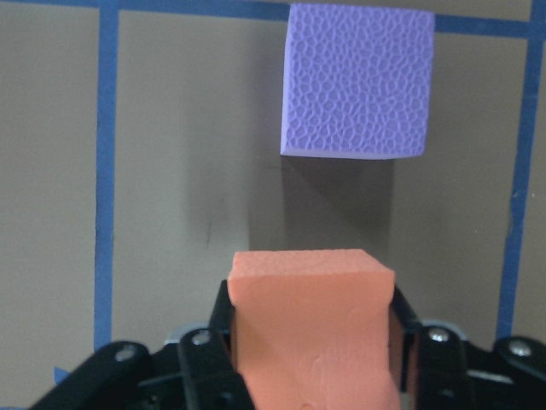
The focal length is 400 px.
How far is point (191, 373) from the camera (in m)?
0.092
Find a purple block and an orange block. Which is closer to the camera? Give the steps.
Purple block: pixel (359, 61), depth ≈ 16.0 cm
Orange block: pixel (311, 324), depth ≈ 13.7 cm
Depths: 13.7 < 16.0
Closer to the camera: orange block
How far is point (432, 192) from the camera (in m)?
0.229
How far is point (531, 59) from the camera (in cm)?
22.5
